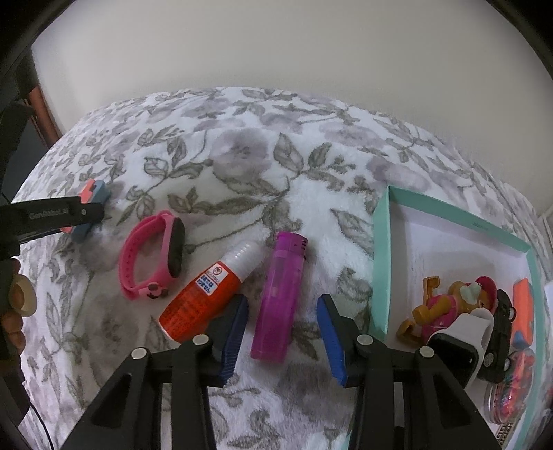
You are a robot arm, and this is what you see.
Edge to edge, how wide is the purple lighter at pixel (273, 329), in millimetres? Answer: 20 millimetres
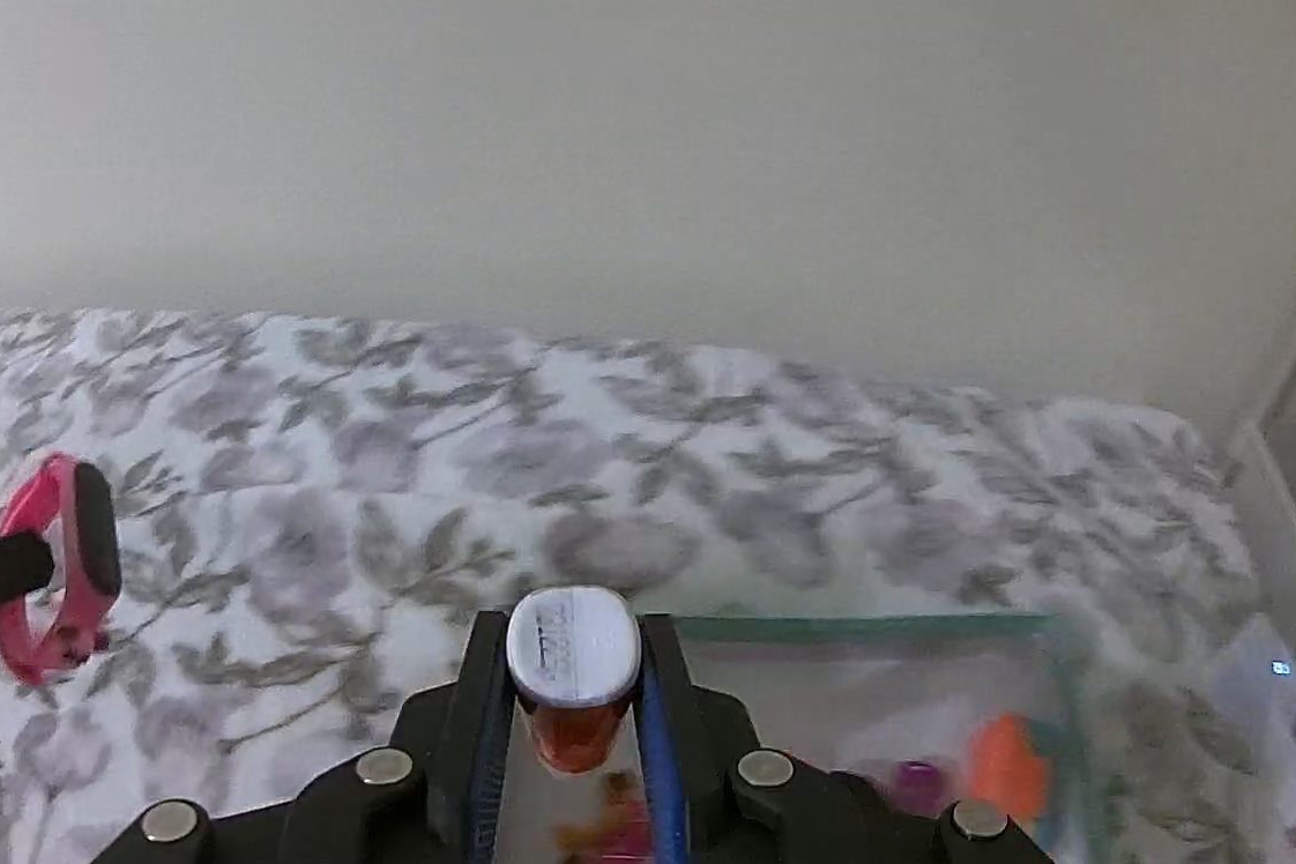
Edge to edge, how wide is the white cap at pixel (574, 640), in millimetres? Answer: 20 millimetres
